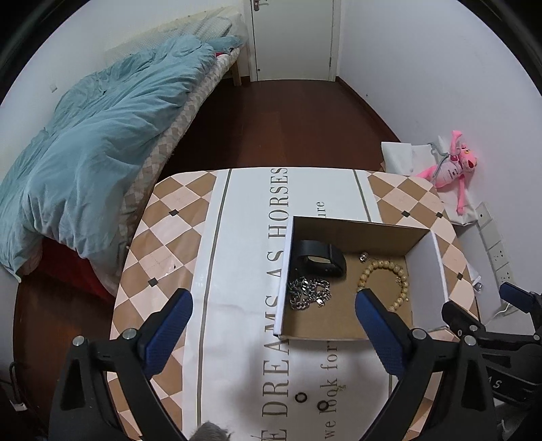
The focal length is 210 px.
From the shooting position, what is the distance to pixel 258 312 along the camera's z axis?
22.9 centimetres

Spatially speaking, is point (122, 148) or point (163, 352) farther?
point (122, 148)

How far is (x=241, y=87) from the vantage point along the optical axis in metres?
1.736

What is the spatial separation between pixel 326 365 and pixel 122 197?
43.0cm

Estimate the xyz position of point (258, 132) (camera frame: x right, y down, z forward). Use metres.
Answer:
(-0.086, -0.619, 1.203)

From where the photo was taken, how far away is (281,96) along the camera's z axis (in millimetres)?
1540

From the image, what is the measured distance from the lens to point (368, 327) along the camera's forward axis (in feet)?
0.298

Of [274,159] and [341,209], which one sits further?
[274,159]

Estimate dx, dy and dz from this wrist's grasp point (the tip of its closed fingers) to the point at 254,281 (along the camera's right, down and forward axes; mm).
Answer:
(-22, 27, 120)

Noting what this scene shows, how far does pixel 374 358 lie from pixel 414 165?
859 mm

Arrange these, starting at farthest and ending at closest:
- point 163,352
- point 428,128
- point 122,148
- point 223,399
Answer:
point 428,128
point 122,148
point 223,399
point 163,352

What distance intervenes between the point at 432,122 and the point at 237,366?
1178 millimetres

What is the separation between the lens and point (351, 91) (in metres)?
1.541

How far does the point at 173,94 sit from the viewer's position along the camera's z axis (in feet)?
1.505

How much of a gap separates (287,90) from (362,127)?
2.846 feet

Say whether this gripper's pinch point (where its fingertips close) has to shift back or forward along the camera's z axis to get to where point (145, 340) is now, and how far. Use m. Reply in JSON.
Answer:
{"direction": "back", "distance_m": 0.067}

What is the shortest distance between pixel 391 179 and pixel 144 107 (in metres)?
0.572

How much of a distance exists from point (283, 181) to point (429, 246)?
0.242 meters

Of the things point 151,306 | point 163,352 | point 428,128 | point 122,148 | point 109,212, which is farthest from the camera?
point 428,128

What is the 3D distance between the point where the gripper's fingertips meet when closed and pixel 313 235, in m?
0.116

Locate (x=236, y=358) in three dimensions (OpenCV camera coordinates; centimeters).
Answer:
(-4.0, 14.3, 20.0)

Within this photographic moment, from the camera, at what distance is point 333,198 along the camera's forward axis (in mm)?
316

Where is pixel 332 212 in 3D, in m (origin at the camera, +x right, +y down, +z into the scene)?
(0.089, -0.028, 0.302)

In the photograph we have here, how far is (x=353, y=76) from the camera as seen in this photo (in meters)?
1.421

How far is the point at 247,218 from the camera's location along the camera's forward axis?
0.986 ft

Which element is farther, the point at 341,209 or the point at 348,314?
the point at 341,209

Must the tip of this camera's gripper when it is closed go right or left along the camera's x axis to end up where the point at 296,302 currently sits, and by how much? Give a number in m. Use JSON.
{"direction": "right", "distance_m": 0.029}
